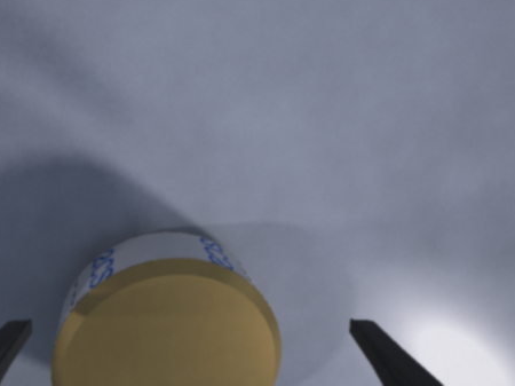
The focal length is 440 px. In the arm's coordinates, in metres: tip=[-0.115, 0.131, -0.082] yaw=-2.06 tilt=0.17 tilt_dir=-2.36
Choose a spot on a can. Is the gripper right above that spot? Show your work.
Can: at (166, 318)
Going straight down, the gripper lands at: (183, 300)
Error right in the image ≈ -0.007 m
Error up in the image ≈ -0.007 m
Image right, in the arm's axes = (cos(yaw), sin(yaw)) = (cos(-2.06), sin(-2.06)) = (-0.470, -0.883)
Image up, in the arm's axes = (-sin(yaw), cos(yaw)) = (0.883, -0.470)
Move = error right × image right + error up × image up = -0.007 × (-0.470, -0.883) + (-0.007) × (0.883, -0.470) = (-0.003, 0.009) m
Target = tip + move = (-0.115, 0.131) + (-0.003, 0.009) = (-0.118, 0.140) m
Distance to move = √((-0.003)² + 0.009²) = 0.009 m
Lined up (within 0.02 m)? 0.009 < 0.02, so yes
